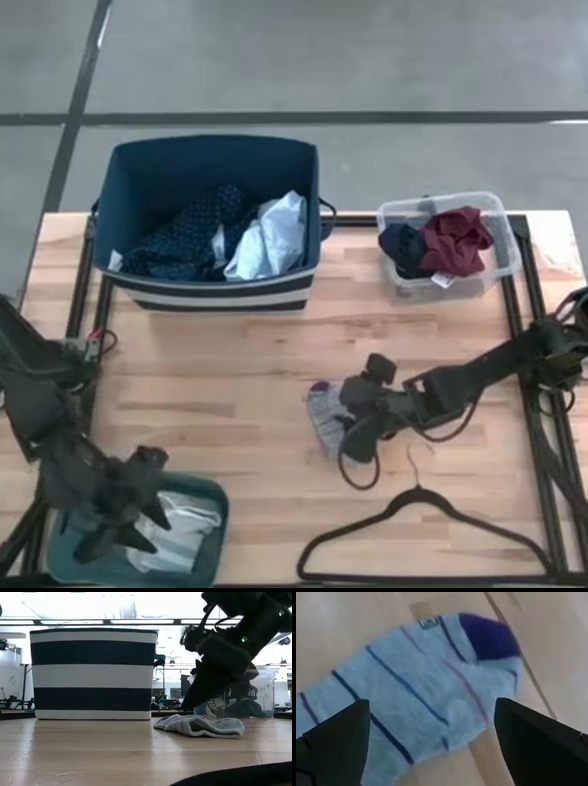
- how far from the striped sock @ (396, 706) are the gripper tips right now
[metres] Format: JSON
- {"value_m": 0.034}
